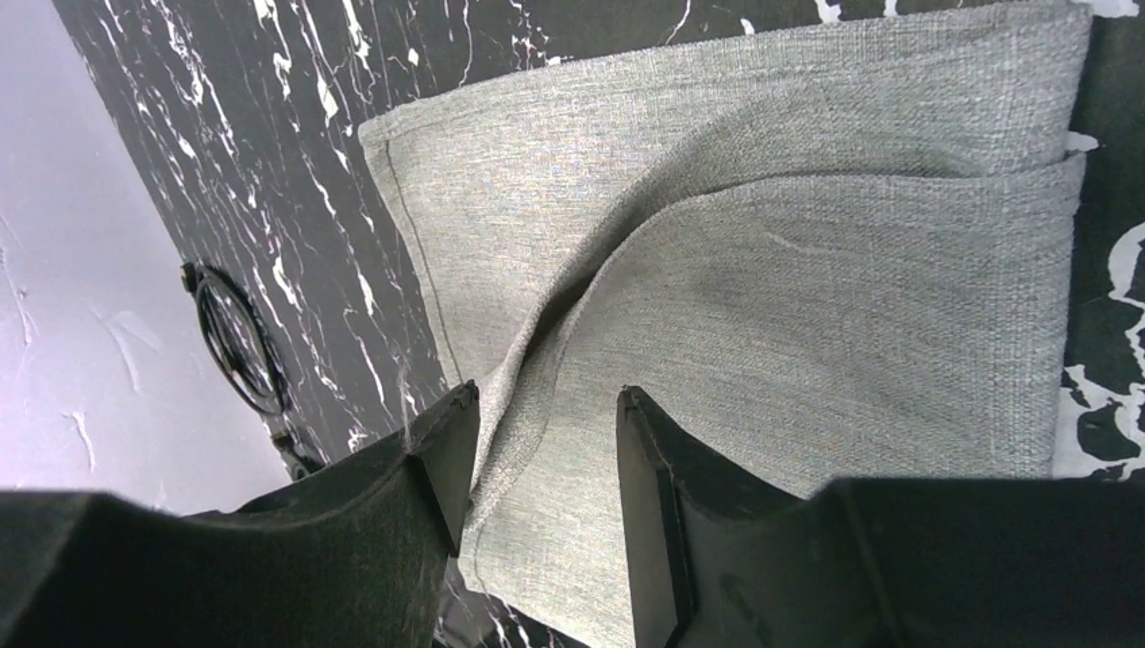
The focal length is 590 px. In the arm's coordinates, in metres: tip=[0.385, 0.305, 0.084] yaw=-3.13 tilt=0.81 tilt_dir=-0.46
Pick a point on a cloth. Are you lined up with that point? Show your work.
Cloth: pixel (741, 223)
Spot straight below the gripper: (678, 312)
Offset right in the picture ≈ 0.018 m
Offset up in the picture ≈ 0.035 m
Picture right, in the arm's axes = (cos(yaw), sin(yaw)) = (cos(-3.13), sin(-3.13)) = (-1.000, -0.012)
Picture up, in the arm's axes = (-sin(yaw), cos(yaw)) = (0.012, -1.000)
Move = offset right × picture right + offset up × picture up = 0.018 × (-1.000, -0.012) + 0.035 × (0.012, -1.000) = (-0.018, -0.035) m
New position = tip + move = (0.385, 0.305) + (-0.018, -0.035) = (0.367, 0.270) m
Length of the move = √((-0.018)² + (-0.035)²) = 0.039 m
Lined up (within 0.02 m)? 0.039 ≥ 0.02, so no
